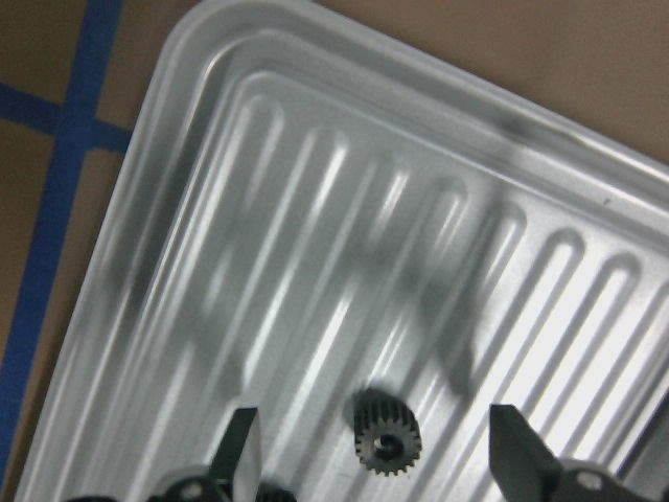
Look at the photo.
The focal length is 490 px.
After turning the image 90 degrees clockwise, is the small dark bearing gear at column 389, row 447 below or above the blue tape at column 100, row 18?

Below

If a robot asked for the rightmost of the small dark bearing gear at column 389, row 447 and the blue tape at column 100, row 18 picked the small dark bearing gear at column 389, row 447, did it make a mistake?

No

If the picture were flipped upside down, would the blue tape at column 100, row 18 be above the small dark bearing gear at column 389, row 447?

No

